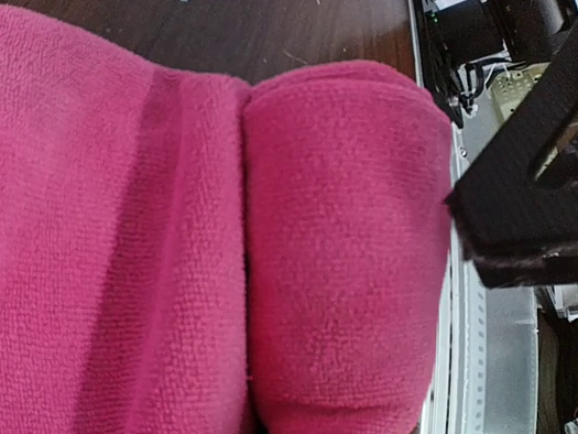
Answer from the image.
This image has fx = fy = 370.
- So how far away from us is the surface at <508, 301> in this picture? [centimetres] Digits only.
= 37.3
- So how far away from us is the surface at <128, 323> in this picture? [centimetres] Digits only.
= 6.5
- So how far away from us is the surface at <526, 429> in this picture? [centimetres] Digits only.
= 41.5
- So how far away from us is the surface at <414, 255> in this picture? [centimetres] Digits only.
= 6.9
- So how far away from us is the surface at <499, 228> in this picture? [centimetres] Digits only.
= 6.3
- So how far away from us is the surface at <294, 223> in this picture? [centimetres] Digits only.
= 6.8
